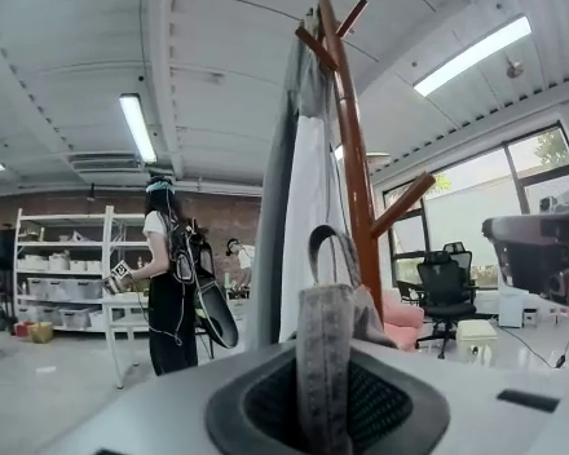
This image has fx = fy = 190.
What's the range from the camera to the spot at pixel (419, 95)?
Answer:
approx. 1.86 meters
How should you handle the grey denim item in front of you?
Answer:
Grip the fabric firmly and lift slowly.
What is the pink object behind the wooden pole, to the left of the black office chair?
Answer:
It is a pink upholstered seat.
I'd like to know the distance between the spot at pixel (419, 95) and the spot at pixel (442, 142).
Answer:
approx. 1.27 meters
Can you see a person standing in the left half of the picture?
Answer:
Yes, a person with long dark hair is standing there.
When you look at this photo, can you tell me which of the two, the spot at pixel (407, 224) or the spot at pixel (340, 335), is positioned farther away from the camera that took it?
Answer:
the spot at pixel (407, 224)
So which is further, the point at (325, 344) or the point at (353, 189)?
Answer:
the point at (353, 189)
